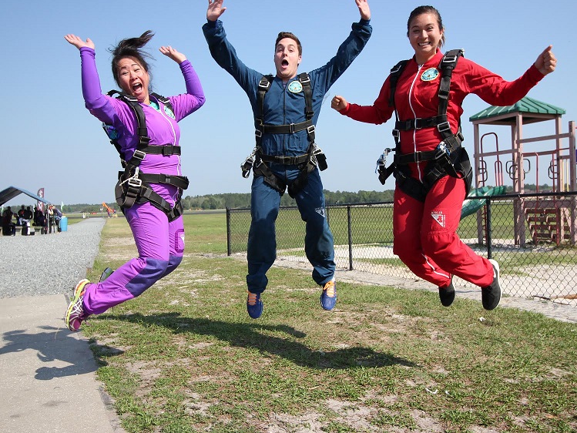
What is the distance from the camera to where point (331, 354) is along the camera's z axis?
4039 mm

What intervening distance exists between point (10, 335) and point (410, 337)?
12.8 feet

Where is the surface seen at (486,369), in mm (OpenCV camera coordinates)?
(1425, 1101, 3539)

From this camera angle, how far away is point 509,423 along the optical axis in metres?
2.65

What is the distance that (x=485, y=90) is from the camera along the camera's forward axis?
11.3ft

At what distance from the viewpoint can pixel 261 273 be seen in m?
4.43

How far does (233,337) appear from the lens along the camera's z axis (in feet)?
15.3

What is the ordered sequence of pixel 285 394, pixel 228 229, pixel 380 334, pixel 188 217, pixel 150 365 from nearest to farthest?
1. pixel 285 394
2. pixel 150 365
3. pixel 380 334
4. pixel 228 229
5. pixel 188 217

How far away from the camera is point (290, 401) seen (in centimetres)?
304

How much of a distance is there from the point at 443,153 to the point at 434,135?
16 cm

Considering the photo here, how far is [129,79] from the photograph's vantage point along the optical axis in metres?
4.17

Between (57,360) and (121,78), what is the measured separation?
2.37 meters

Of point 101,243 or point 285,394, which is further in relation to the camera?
point 101,243

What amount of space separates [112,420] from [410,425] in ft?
5.45

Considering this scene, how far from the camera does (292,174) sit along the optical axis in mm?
4127

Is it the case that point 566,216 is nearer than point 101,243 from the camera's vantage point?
Yes

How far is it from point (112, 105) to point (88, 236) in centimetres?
2379

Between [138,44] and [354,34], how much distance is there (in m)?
1.90

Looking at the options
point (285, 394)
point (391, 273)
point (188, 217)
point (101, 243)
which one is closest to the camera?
point (285, 394)

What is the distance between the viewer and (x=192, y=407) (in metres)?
2.98

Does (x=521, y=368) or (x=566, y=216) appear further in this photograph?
(x=566, y=216)

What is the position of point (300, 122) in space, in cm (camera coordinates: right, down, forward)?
(10, -78, 415)

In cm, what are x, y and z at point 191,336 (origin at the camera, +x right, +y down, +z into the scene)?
(-92, 114, 473)
